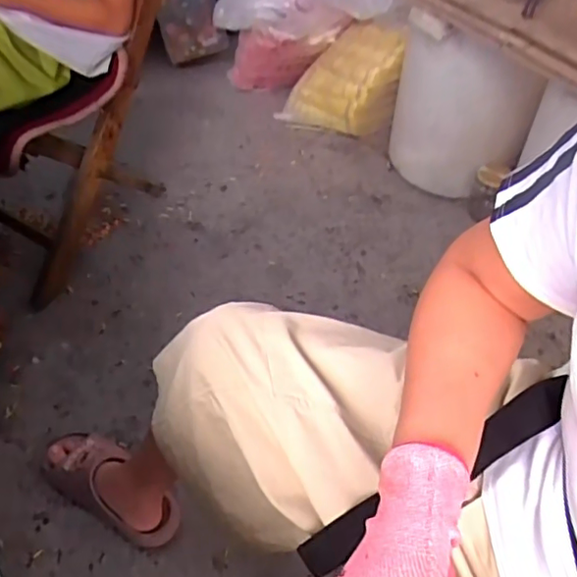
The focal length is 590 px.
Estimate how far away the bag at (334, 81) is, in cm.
156.3
